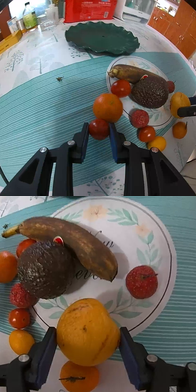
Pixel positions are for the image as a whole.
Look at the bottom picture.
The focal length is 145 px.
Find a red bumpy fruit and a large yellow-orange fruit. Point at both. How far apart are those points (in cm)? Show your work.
Red bumpy fruit: pixel (141, 282), depth ≈ 12.2 cm
Large yellow-orange fruit: pixel (88, 332), depth ≈ 10.3 cm
Gap across the image ≈ 6.0 cm
Depth gap = 12.2 − 10.3 = 1.9 cm
Total distance = √(gap across the image² + depth gap²) = √(6.0² + 1.9²) = 6.3 cm
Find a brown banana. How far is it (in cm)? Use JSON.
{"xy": [72, 241], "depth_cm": 14.1}
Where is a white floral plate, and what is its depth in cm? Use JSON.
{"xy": [158, 233], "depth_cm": 14.8}
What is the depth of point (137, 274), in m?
0.12
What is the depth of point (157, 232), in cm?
14.8
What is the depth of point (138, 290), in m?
0.13
